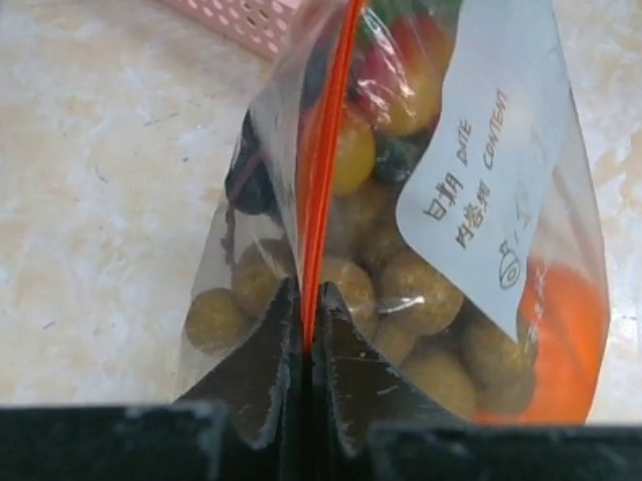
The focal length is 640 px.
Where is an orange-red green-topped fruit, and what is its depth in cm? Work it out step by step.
Location: (402, 70)
Endpoints: (388, 134), (415, 17)
Size in the image = √((415 − 388)² + (134 − 17)²) = 120 px
Real size ≈ 2.9 cm
Depth = focal length × real size / size in the image = 640 × 2.9 / 120 = 15.5 cm
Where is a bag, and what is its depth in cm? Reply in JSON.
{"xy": [464, 260], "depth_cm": 15.1}
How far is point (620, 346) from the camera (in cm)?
33.4
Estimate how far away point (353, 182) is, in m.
0.15
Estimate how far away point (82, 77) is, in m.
0.46
